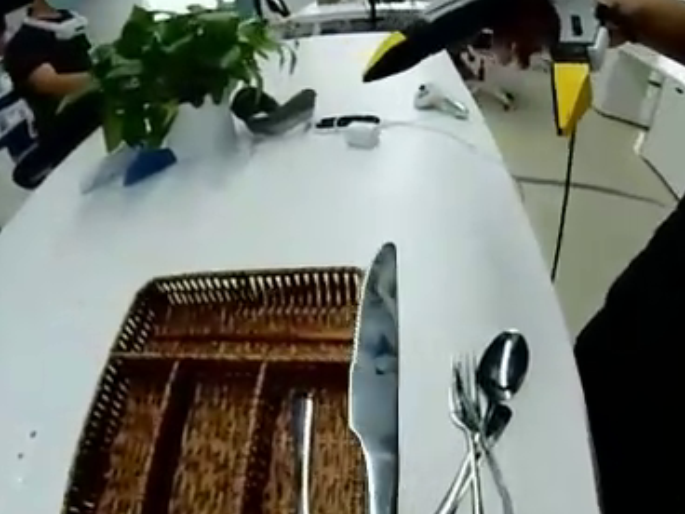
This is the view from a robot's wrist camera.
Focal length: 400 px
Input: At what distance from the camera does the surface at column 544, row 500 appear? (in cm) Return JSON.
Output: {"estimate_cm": 22.9}
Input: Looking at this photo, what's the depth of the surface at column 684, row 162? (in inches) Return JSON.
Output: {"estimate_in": 67.1}
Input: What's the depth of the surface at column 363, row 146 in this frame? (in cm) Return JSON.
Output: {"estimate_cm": 65.6}
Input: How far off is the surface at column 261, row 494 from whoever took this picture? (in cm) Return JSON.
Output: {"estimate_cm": 25.2}
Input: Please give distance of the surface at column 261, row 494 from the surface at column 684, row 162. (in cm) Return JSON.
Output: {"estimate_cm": 270.4}
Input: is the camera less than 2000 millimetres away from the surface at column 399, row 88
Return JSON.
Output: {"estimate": true}
